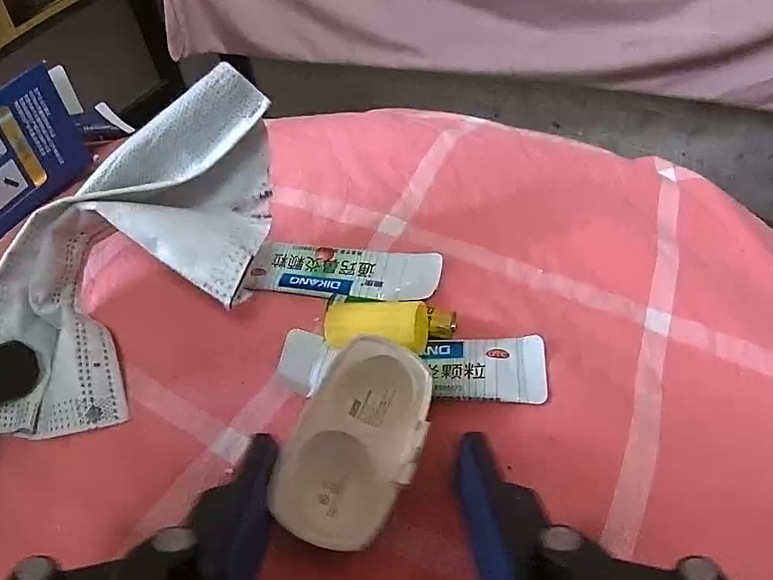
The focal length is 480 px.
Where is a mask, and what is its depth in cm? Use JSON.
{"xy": [169, 176], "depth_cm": 13.8}
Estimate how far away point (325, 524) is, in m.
0.100
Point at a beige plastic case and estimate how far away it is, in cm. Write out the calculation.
Location: (353, 450)
Edges: (300, 414), (412, 475)
Apparent size = √((412 - 300)² + (475 - 414)²) = 128 px
Real size ≈ 3.0 cm
Distance = focal length · real size / apparent size = 480 · 3.0 / 128 = 11.2 cm
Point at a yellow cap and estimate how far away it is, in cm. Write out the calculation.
Location: (376, 322)
Edges: (323, 321), (428, 328)
Apparent size = √((428 - 323)² + (328 - 321)²) = 105 px
Real size ≈ 3.1 cm
Distance = focal length · real size / apparent size = 480 · 3.1 / 105 = 14.2 cm
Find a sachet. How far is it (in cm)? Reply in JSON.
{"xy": [474, 371], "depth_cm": 13.5}
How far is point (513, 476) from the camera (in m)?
0.115
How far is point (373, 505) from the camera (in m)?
0.103
